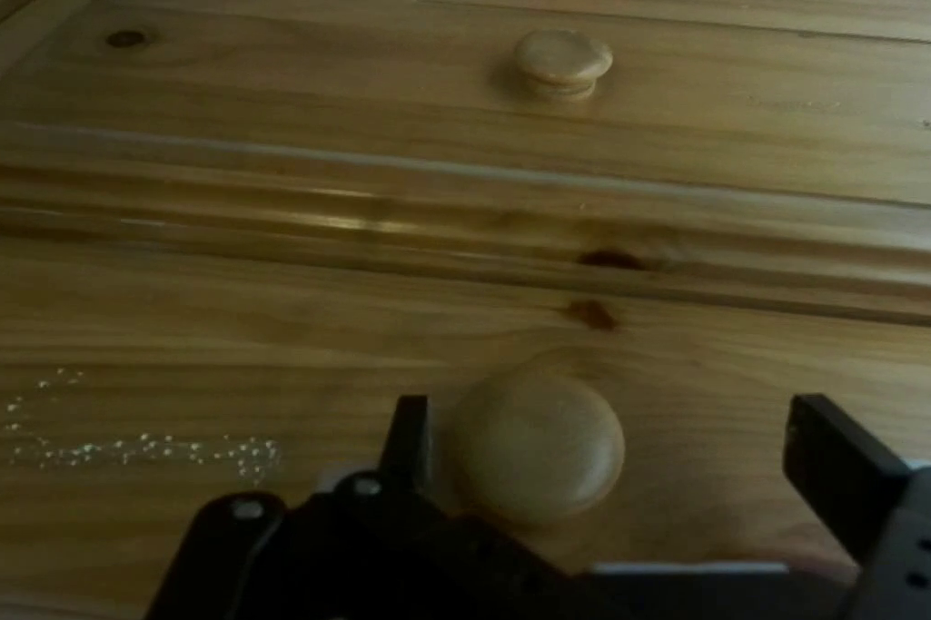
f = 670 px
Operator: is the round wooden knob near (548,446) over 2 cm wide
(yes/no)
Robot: yes
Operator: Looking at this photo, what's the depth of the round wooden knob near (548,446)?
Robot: 16.8 cm
